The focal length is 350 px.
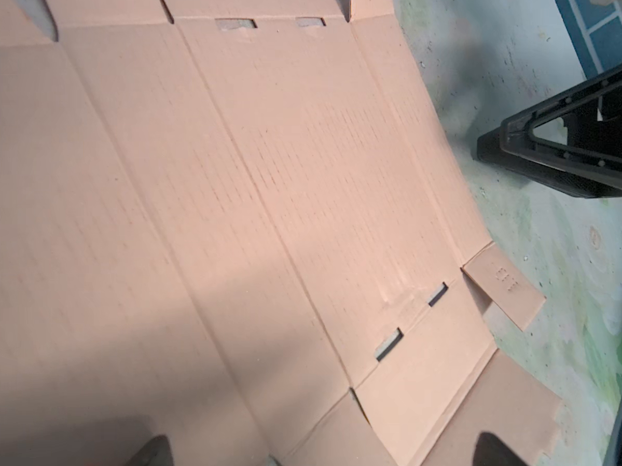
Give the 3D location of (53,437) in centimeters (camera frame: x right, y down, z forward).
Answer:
(-6.5, 4.8, 8.7)

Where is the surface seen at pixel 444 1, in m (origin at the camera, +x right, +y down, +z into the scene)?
(0.106, -0.170, 0.281)

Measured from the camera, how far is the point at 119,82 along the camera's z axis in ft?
0.40

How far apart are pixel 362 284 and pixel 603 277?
0.32m

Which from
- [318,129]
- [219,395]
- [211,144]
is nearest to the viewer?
[219,395]

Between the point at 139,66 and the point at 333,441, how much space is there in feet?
0.47

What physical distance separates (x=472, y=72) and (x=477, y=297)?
17.4cm

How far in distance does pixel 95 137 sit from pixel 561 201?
0.36 metres

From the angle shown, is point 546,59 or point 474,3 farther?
point 546,59

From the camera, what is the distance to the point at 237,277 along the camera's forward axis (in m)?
0.12

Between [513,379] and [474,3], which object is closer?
[513,379]

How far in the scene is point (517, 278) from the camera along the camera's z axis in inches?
8.25

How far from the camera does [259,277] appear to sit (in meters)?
0.13

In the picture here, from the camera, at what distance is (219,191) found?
130 millimetres

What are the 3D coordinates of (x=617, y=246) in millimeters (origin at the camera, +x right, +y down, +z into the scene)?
(344, 15, 382)

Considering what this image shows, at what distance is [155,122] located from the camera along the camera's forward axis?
124 mm

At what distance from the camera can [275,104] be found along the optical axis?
156 millimetres

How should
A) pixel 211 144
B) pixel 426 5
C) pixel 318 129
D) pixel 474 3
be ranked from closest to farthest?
pixel 211 144 → pixel 318 129 → pixel 426 5 → pixel 474 3

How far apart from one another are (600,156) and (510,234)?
8.0 centimetres

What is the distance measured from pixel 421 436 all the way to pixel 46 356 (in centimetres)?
14.6

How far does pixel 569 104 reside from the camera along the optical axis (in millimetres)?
184

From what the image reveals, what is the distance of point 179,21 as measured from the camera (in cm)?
14.0

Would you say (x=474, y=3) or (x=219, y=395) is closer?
(x=219, y=395)
